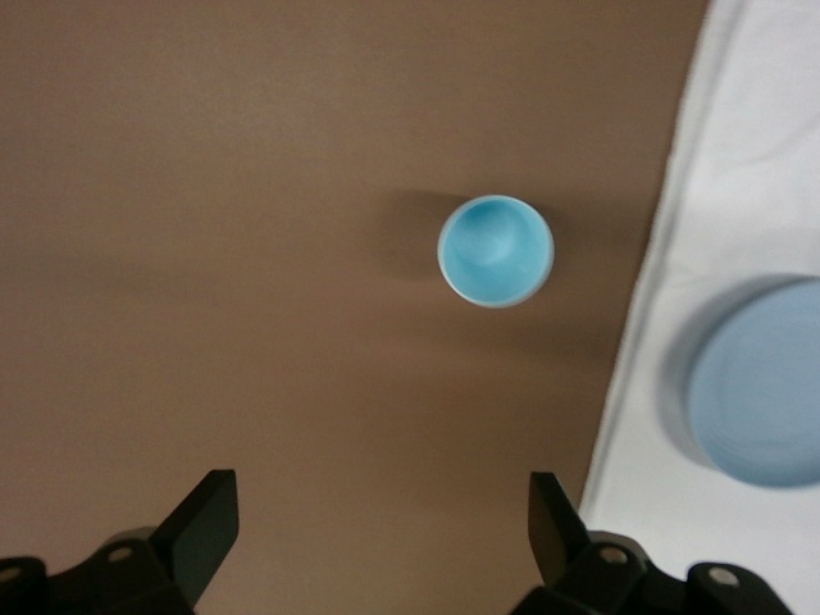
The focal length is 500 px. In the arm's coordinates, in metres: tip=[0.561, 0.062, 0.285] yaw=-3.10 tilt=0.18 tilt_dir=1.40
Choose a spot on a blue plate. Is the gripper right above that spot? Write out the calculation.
Blue plate: at (752, 396)
Going straight down, the gripper lands at: (414, 299)
Gap right in the image ≈ 0.303 m
Gap up in the image ≈ -0.091 m
Image right, in the arm's axes = (cos(yaw), sin(yaw)) = (cos(-3.10), sin(-3.10)) = (-0.999, -0.042)
Image up, in the arm's axes = (-sin(yaw), cos(yaw)) = (0.042, -0.999)
Move = gap right × image right + gap up × image up = 0.303 × (-0.999, -0.042) + (-0.091) × (0.042, -0.999) = (-0.307, 0.078) m
Goal = tip + move = (0.561, 0.062) + (-0.307, 0.078) = (0.254, 0.140) m
Length of the move = √((-0.307)² + 0.078²) = 0.317 m
Lined up (within 0.02 m)? 0.317 ≥ 0.02, so no
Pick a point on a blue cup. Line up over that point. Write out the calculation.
Blue cup: at (496, 249)
Going straight down, the gripper lands at: (414, 299)
Gap right in the image ≈ 0.069 m
Gap up in the image ≈ 0.045 m
Image right, in the arm's axes = (cos(yaw), sin(yaw)) = (cos(-3.10), sin(-3.10)) = (-0.999, -0.042)
Image up, in the arm's axes = (-sin(yaw), cos(yaw)) = (0.042, -0.999)
Move = gap right × image right + gap up × image up = 0.069 × (-0.999, -0.042) + 0.045 × (0.042, -0.999) = (-0.067, -0.048) m
Goal = tip + move = (0.561, 0.062) + (-0.067, -0.048) = (0.494, 0.014) m
Length of the move = √((-0.067)² + (-0.048)²) = 0.082 m
Lined up before the move (within 0.02 m)? 0.082 ≥ 0.02, so no
